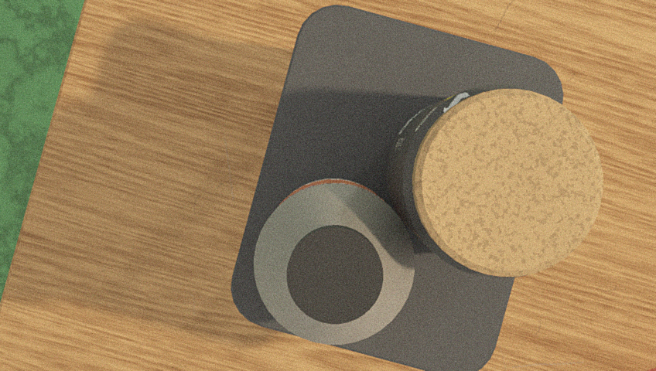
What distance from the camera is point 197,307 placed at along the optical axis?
728mm

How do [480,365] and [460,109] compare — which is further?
[480,365]

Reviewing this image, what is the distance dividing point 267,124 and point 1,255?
85.7cm

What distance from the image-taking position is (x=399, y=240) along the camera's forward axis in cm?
41.5

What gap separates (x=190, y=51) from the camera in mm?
723

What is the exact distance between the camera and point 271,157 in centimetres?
50.6

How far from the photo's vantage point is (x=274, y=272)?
0.409m

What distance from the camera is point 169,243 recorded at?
0.727 metres

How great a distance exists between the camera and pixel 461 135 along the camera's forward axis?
1.219 feet

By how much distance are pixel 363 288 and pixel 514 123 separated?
0.226ft

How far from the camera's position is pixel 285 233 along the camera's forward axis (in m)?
0.409

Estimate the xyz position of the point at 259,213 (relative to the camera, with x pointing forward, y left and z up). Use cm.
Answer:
(50.7, 2.8, -1.2)

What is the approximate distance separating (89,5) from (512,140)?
1.349 ft

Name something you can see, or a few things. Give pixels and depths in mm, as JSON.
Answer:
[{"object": "bottle", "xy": [334, 262], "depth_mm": 384}]

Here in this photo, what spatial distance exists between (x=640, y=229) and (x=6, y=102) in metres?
0.958

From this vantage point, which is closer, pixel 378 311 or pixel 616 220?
pixel 378 311

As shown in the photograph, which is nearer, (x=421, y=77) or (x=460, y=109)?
(x=460, y=109)

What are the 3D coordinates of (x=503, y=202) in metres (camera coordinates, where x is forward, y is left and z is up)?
(0.372, -0.052, -0.005)
